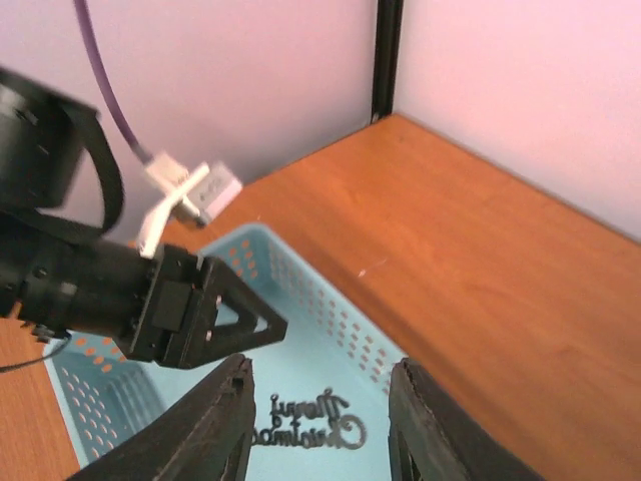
**Question:** Depth reading at the basket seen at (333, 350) in inches? A rough figure will do. Tell me briefly.
**Answer:** The scene depth at the basket is 15 inches.

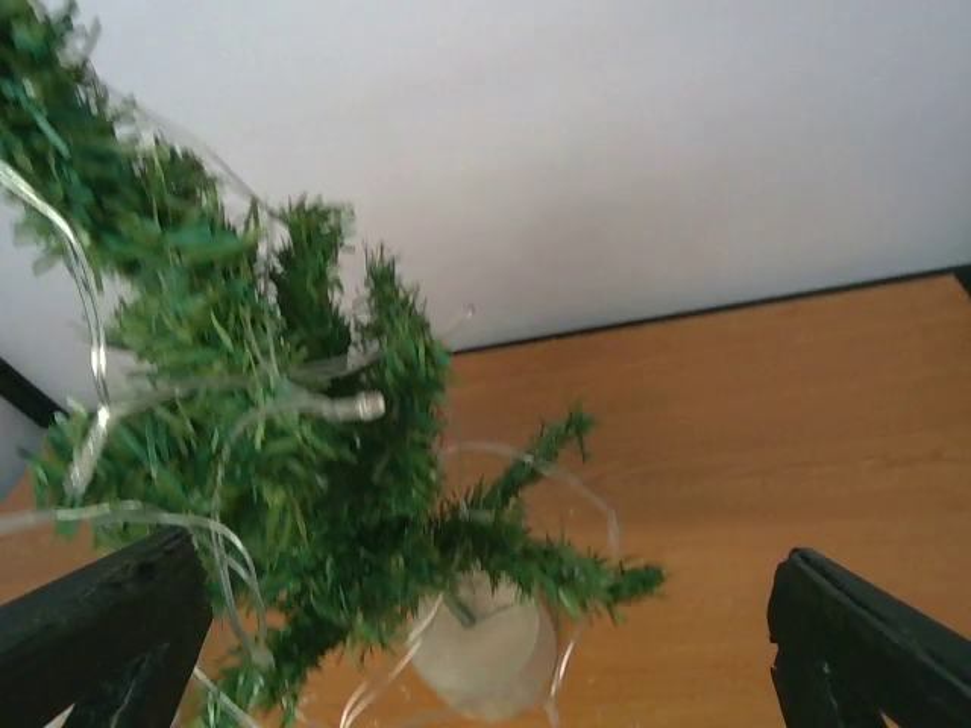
**Question:** Depth reading at the tree in inches? A rough figure will do. Tell me briefly.
**Answer:** The scene depth at the tree is 8 inches.

